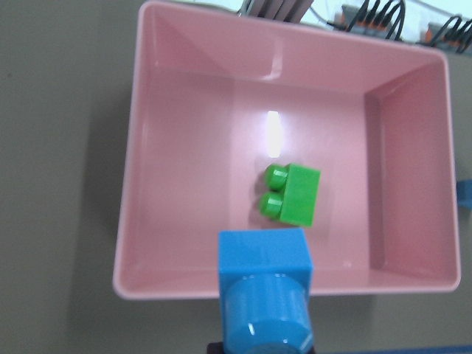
Query: the spot where the light-blue block at (266, 265) is: what camera-relative move (left/right, up/down, forward/back) gets the green block at (290, 202) there? A rough figure will do.
Result: 0.05 m to the left, 0.00 m down, 0.27 m back
Query: The green block at (290, 202) wider than 0.027 m?
Result: yes
